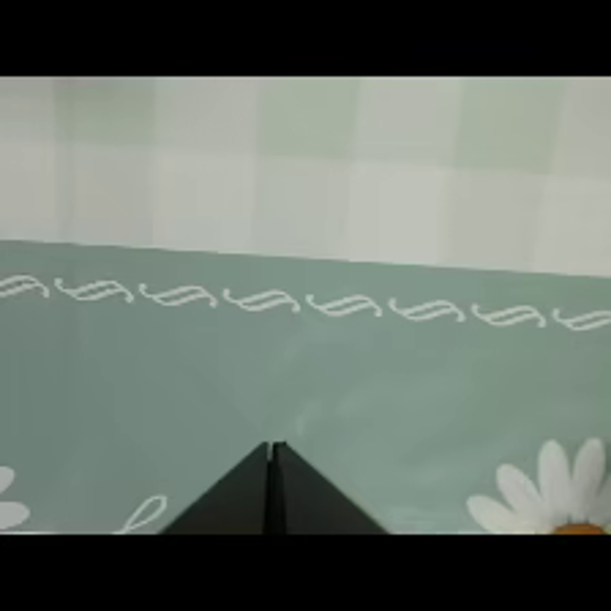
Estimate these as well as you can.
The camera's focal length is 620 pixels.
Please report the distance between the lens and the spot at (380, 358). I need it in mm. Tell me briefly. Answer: About 298mm.
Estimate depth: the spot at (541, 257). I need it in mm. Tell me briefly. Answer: Its depth is about 290mm.
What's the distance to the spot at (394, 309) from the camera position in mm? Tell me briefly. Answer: Estimated at 295mm.
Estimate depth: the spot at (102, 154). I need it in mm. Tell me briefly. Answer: It's roughly 273mm from the lens.
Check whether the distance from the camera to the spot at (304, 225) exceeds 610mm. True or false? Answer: False
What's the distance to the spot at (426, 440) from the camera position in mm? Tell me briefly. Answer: About 311mm from the camera.
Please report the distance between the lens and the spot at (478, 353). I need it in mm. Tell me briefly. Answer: Somewhere near 301mm.
